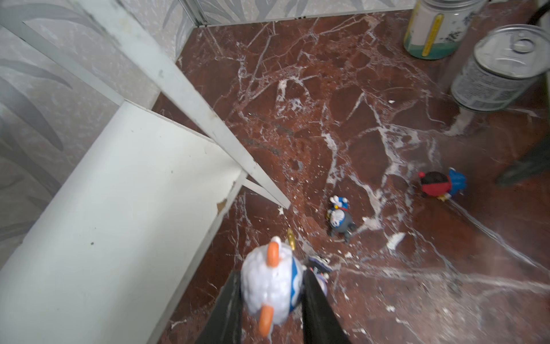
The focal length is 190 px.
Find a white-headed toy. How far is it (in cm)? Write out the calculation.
Position in the image: (272, 271)
Edge pixels: (244, 302), (302, 266)
Size in the image = sqrt((302 - 244)^2 + (302 - 266)^2) = 68 px
True size ≈ 2.8 cm
Depth = focal length * true size / size in the image = 190 * 2.8 / 68 = 7.8 cm
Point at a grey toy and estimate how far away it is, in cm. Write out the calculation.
Position in the image: (342, 225)
Edge pixels: (329, 221), (351, 217)
Size in the image = sqrt((351 - 329)^2 + (221 - 217)^2) = 22 px
True size ≈ 2.9 cm
Depth = focal length * true size / size in the image = 190 * 2.9 / 22 = 25.0 cm
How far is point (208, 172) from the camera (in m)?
0.166
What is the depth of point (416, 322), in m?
0.219
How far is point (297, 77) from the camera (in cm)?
38.6
